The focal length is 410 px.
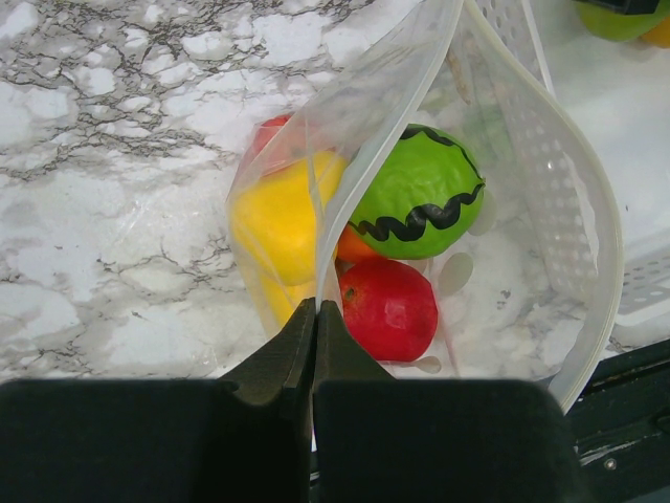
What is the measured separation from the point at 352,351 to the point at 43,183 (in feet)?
1.149

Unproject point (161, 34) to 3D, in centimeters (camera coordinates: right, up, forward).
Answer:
(-14.4, 18.1, 33.0)

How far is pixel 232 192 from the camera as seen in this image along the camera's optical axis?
1.102 ft

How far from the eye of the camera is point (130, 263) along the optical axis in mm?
345

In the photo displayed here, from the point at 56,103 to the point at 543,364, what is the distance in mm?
489

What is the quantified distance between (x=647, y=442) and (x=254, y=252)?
1.457 ft

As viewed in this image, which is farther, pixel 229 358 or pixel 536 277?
pixel 536 277

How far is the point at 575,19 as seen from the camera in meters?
0.362

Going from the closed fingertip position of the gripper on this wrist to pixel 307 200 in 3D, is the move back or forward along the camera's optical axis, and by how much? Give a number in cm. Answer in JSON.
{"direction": "forward", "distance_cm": 9.6}

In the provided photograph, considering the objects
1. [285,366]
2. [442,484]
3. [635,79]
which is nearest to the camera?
[442,484]

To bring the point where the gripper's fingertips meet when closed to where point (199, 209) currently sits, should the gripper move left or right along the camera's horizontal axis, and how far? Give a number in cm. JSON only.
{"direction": "left", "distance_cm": 11.1}

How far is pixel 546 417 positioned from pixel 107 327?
38.5 cm

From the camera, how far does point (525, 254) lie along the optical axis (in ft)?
1.253

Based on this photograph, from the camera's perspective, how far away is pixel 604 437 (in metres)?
0.409

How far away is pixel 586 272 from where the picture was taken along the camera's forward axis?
1.043 feet

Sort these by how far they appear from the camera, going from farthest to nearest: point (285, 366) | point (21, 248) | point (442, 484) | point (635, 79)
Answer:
point (635, 79), point (21, 248), point (285, 366), point (442, 484)

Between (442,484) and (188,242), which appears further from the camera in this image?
(188,242)

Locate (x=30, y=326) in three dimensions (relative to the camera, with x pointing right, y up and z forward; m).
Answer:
(-0.259, -0.059, 0.342)

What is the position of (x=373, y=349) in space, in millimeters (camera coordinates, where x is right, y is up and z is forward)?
(23, -62, 274)

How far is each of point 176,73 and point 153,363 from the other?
24.5 cm

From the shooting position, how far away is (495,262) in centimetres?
38.0

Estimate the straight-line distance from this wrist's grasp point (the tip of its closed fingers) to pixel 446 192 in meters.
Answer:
0.104

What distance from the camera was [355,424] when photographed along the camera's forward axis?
0.031 meters

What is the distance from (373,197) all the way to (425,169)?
0.031 metres

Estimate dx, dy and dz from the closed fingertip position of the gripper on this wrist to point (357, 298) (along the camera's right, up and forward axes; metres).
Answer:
(0.019, -0.009, 0.126)

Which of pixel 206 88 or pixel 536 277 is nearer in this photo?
pixel 206 88

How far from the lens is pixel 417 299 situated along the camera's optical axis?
27.0cm
